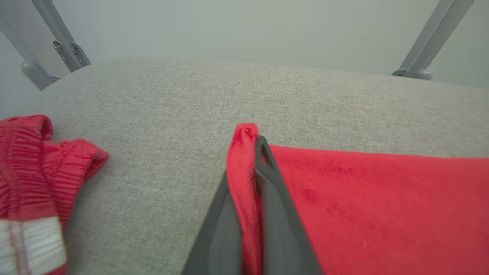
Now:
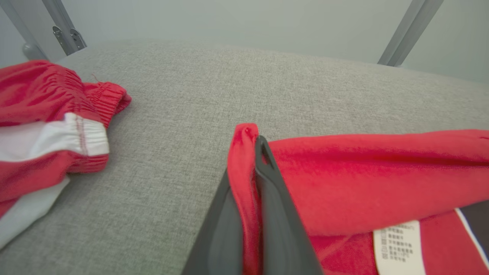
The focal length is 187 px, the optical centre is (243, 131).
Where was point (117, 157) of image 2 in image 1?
[82, 256]
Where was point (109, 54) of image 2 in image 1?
[95, 83]
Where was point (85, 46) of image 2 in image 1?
[86, 59]
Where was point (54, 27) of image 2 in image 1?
[55, 42]
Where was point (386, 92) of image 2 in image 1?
[438, 128]
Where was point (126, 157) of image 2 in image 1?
[94, 255]
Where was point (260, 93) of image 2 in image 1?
[275, 138]
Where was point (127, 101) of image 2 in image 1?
[103, 158]
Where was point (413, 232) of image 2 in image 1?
out of view
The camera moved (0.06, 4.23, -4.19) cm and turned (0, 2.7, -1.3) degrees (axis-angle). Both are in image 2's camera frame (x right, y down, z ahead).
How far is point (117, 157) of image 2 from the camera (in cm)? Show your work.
Same point in image 1: (82, 256)
Lens distortion: too large to triangulate
Depth by eye ~ 12.6 cm
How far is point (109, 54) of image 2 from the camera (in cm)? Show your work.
Same point in image 1: (95, 83)
Lens distortion: small
Corrected for the turn = (95, 83) rotated by (0, -2.7, 1.3) degrees = (81, 78)
Parallax in x = 81 - 109 = -28 px
Pixels from centre = 81 - 243 = -162 px
Depth = (focal length * move right - pixels from centre * move ahead) / parallax = (187 * 0.06 - (-162) * (-4.19)) / (-28) = (11.22 - 678.78) / (-28) = -667.56 / (-28) = 23.8 cm
